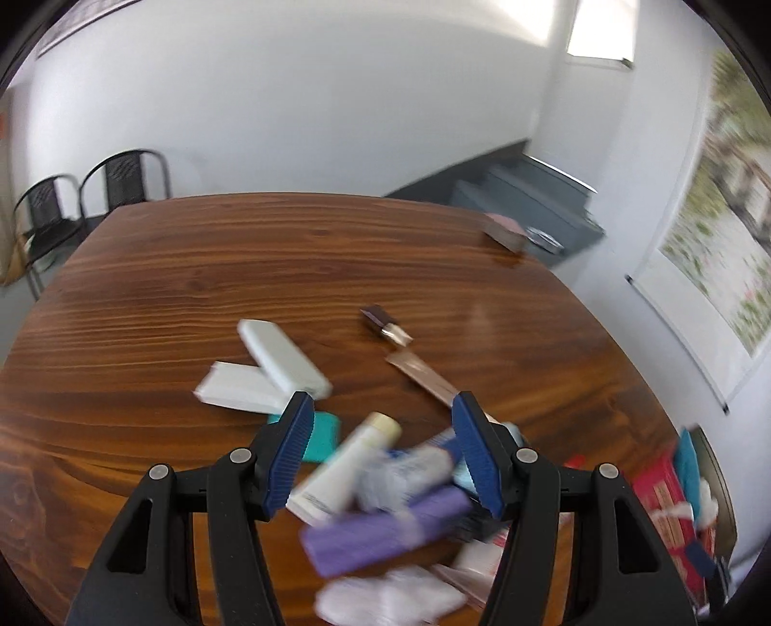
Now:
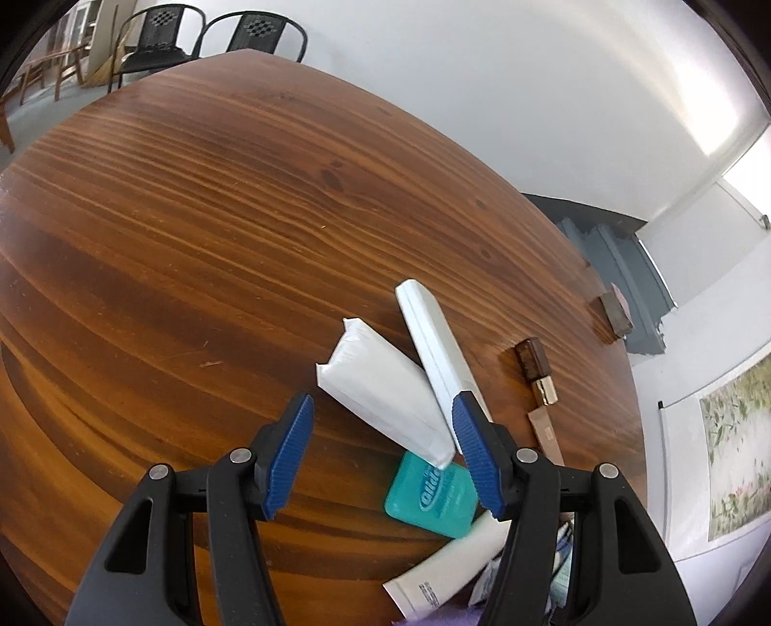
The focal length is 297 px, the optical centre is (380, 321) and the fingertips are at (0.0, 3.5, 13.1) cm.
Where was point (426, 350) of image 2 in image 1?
[259, 357]
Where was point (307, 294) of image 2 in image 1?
[197, 359]
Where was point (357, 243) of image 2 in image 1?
[221, 316]
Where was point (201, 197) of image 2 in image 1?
[126, 336]
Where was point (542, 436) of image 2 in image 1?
[410, 370]
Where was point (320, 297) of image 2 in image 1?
[205, 356]
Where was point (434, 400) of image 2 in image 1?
[269, 380]
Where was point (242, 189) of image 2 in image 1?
[145, 320]
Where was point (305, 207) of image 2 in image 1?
[185, 312]
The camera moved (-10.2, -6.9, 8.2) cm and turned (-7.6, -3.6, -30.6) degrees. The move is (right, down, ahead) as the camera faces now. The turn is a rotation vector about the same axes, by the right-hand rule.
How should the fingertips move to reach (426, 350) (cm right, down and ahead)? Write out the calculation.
In image 1: (259, 357)
Lens distortion: too large to triangulate
Estimated depth ~ 15.0 cm
Right of the camera = (x - centre x) * depth / focal length = (426 - 380) * 15.0 / 297 = 2.3 cm
Down from the camera = (y - centre y) * depth / focal length = (350 - 321) * 15.0 / 297 = 1.5 cm
From the fingertips = (right, down, depth) - fingertips = (2.3, 1.5, 15.0) - (0.0, 3.5, 13.1) = (2.3, -2.0, 1.9) cm
Between the fingers? no
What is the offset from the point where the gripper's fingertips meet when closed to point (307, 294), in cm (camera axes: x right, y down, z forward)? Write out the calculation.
In image 1: (197, 359)
Lens distortion: too large to triangulate
Estimated depth ~ 16.5 cm
Right of the camera = (x - centre x) * depth / focal length = (307 - 380) * 16.5 / 297 = -4.1 cm
Down from the camera = (y - centre y) * depth / focal length = (294 - 321) * 16.5 / 297 = -1.5 cm
From the fingertips = (right, down, depth) - fingertips = (-4.1, -1.5, 16.5) - (0.0, 3.5, 13.1) = (-4.1, -5.0, 3.4) cm
Between the fingers? no
